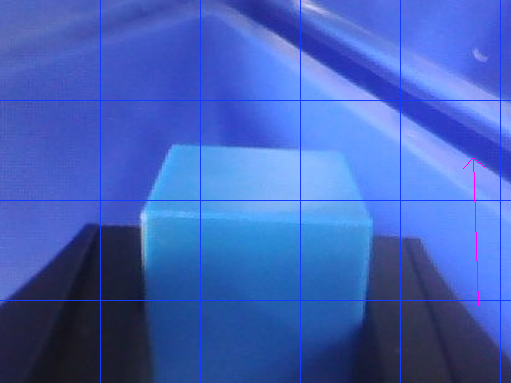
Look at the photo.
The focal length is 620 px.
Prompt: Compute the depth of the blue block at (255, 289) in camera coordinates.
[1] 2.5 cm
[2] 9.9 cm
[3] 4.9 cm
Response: 2

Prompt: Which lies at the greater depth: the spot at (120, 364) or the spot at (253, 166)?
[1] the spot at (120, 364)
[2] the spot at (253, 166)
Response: 2

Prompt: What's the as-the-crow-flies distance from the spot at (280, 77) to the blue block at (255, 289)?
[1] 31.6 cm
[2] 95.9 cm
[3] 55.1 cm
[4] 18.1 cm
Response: 1

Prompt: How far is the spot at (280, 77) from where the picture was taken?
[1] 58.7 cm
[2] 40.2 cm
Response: 2

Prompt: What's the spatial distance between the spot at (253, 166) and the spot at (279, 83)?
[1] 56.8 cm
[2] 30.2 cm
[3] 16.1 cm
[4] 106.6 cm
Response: 2

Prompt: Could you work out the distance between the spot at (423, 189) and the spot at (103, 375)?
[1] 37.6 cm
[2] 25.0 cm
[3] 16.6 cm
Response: 2

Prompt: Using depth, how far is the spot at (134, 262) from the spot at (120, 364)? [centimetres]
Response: 2.0 cm

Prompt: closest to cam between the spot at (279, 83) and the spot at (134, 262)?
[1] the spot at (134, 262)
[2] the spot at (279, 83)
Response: 1

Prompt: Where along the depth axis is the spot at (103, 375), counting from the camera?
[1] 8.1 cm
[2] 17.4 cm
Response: 1

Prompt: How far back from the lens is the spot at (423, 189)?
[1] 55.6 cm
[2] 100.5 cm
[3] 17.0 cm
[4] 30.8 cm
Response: 4

